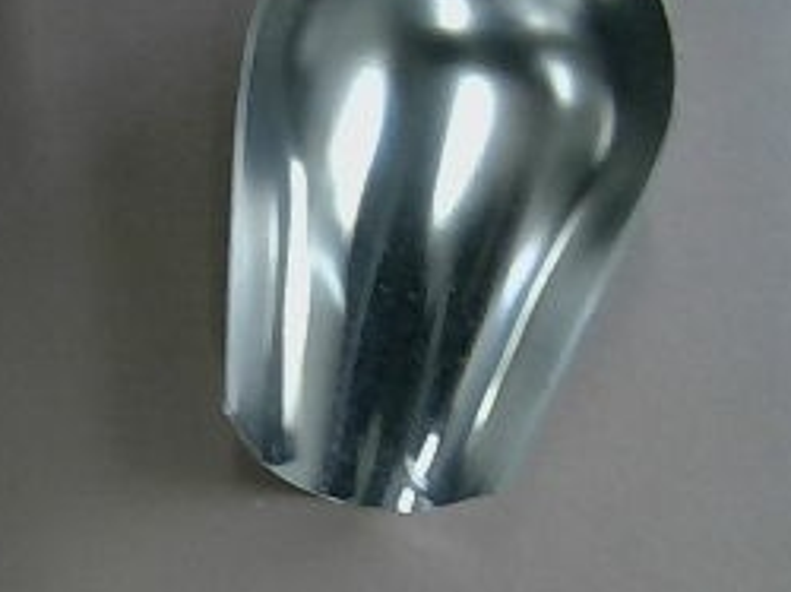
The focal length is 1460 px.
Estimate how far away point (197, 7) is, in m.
0.374
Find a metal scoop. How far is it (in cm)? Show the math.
Pixel: (454, 87)
Edges: (244, 77), (661, 129)
Apparent size = √((661 - 244)² + (129 - 77)²) = 420 px
Actual size ≈ 9.7 cm
Depth = focal length · actual size / apparent size = 1460 · 9.7 / 420 = 33.7 cm
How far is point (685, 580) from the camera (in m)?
0.369
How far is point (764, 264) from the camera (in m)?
0.372
